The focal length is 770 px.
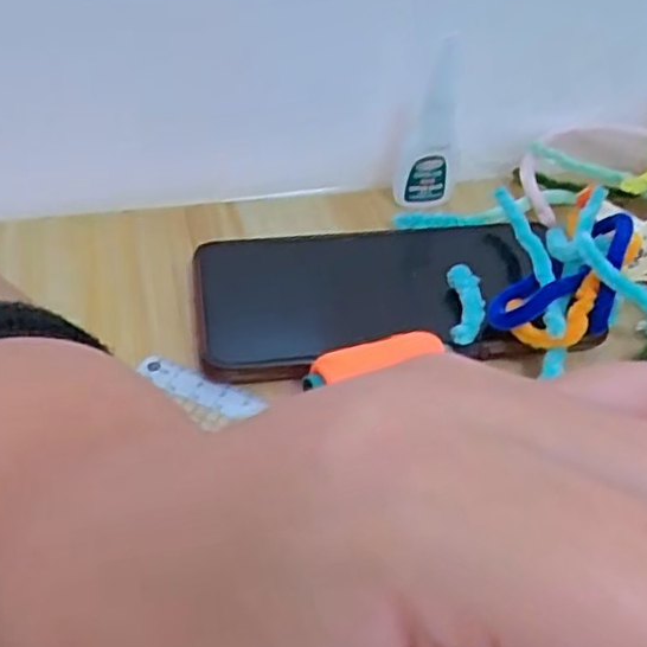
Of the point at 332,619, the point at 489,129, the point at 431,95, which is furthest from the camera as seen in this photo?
the point at 489,129

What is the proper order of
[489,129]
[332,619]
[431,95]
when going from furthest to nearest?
[489,129], [431,95], [332,619]

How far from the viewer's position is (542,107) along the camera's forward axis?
410mm

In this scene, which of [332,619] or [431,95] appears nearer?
[332,619]

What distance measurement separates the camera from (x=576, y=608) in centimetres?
7.1

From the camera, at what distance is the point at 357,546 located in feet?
0.26

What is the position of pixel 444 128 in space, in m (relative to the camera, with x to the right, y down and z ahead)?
(0.062, -0.099, 0.387)

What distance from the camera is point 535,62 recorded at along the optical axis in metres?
0.38

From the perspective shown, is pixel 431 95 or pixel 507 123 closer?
pixel 431 95

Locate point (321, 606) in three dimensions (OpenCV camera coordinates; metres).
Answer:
(0.000, 0.030, 0.083)

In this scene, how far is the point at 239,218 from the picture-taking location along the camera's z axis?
387mm

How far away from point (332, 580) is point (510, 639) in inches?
0.75

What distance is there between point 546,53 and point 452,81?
5.9cm

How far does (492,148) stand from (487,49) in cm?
7.8

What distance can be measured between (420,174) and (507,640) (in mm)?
316

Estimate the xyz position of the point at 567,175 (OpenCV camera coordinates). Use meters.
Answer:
(0.126, -0.076, 0.392)

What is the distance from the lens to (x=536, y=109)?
409 mm

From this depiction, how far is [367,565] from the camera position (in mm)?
80

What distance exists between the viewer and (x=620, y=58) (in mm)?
405

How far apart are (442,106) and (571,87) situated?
87 mm

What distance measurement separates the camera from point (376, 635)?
82 mm

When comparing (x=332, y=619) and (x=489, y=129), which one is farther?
(x=489, y=129)
